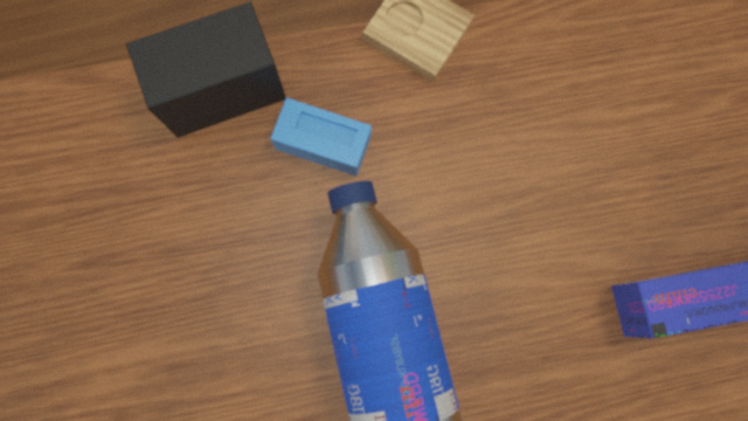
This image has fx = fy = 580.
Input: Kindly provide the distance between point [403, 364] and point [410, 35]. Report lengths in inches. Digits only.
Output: 9.1
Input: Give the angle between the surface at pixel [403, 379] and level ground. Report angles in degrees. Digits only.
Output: 5
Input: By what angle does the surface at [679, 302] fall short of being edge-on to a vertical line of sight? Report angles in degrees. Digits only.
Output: 90
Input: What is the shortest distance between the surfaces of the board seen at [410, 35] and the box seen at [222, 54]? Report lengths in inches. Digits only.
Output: 2.7
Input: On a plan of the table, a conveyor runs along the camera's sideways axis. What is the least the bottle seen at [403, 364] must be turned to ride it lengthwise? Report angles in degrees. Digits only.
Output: 76
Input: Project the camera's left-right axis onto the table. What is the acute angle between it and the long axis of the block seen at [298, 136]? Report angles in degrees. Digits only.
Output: 19
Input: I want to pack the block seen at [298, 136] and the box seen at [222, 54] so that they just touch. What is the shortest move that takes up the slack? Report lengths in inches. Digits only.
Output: 0.3
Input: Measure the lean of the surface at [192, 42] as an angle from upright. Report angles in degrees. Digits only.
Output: 90
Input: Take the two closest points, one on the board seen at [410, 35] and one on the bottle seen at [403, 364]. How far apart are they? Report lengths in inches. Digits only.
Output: 3.8
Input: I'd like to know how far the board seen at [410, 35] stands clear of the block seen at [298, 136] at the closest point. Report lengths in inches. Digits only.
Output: 2.3
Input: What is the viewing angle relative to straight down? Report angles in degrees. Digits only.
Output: 11
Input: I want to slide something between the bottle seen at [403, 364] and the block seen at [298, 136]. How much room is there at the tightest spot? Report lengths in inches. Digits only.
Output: 0.6
